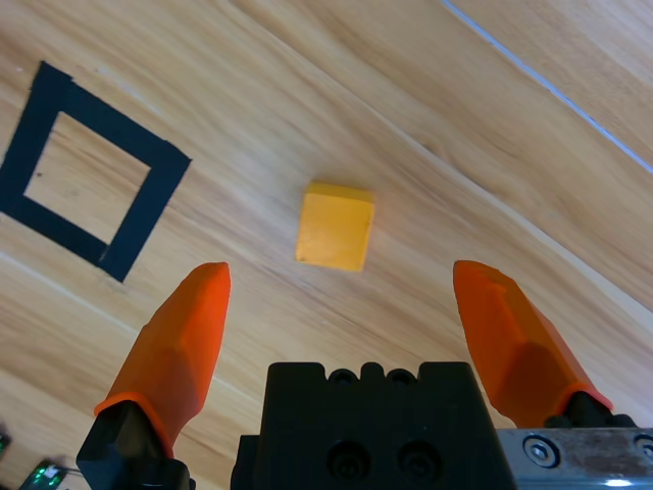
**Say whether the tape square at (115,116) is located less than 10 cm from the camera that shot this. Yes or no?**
no

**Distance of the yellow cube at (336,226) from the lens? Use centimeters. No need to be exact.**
22

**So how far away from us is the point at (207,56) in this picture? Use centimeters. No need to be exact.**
23

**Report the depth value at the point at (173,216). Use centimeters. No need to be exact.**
26

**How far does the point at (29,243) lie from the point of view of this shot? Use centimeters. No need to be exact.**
27

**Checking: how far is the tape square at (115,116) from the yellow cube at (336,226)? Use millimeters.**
153

